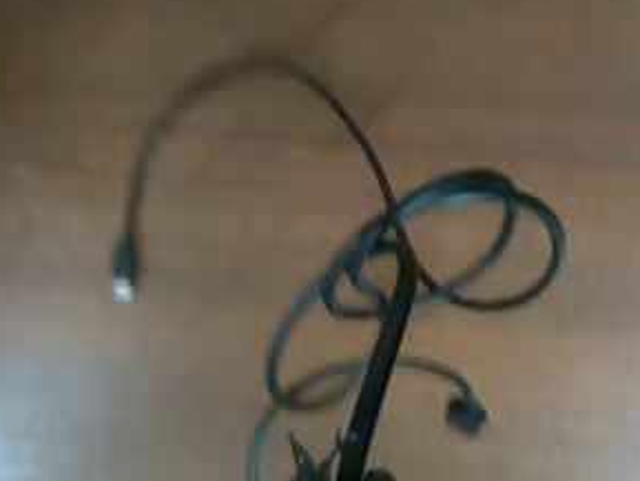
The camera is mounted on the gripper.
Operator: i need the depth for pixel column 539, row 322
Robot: About 31 centimetres
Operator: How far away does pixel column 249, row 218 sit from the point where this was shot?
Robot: About 35 centimetres
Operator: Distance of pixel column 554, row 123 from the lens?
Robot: About 31 centimetres
